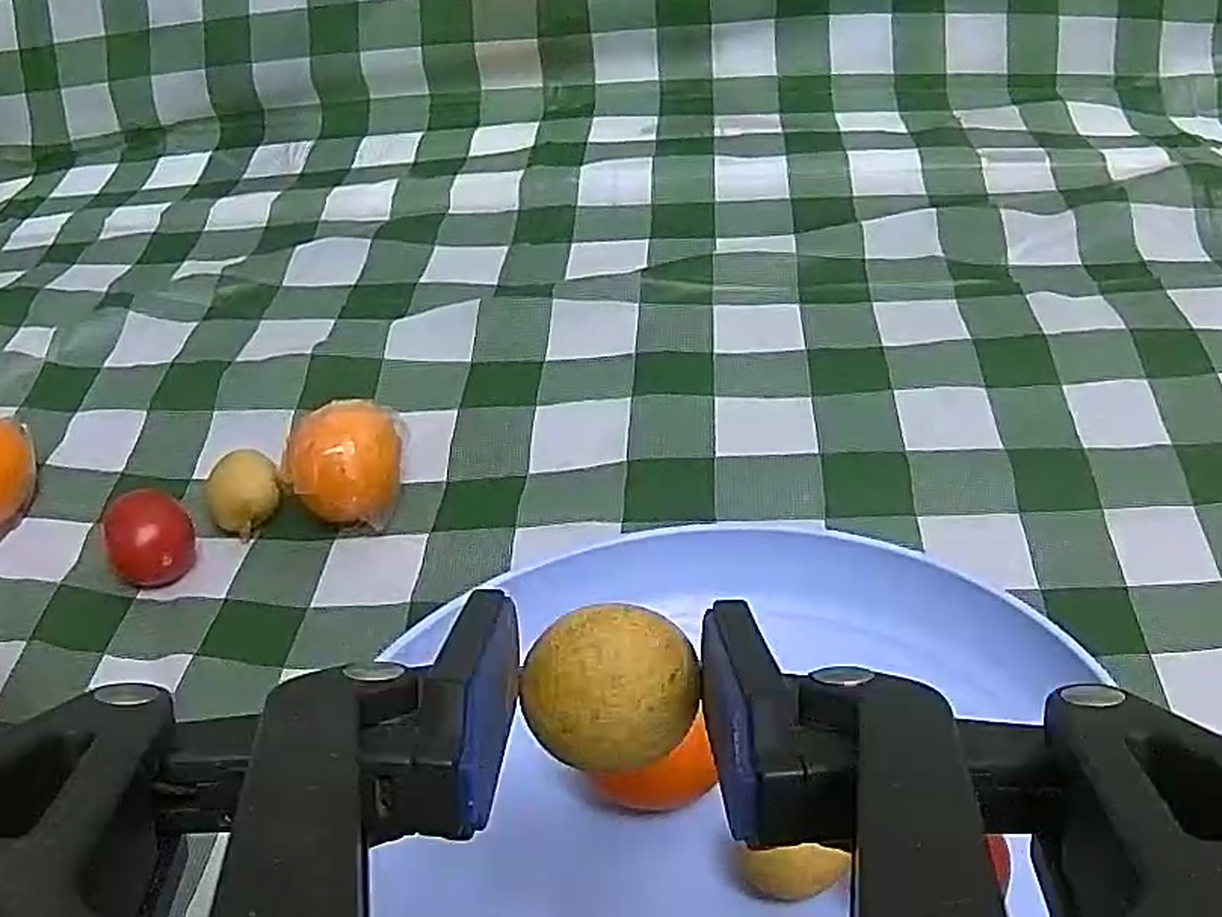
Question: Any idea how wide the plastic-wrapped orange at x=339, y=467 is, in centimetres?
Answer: 3.9

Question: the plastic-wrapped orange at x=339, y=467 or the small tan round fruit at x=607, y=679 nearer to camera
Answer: small tan round fruit

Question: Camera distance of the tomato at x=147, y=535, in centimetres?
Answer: 33.5

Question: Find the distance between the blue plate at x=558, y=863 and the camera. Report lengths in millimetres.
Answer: 247

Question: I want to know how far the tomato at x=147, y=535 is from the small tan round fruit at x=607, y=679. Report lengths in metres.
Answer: 0.258

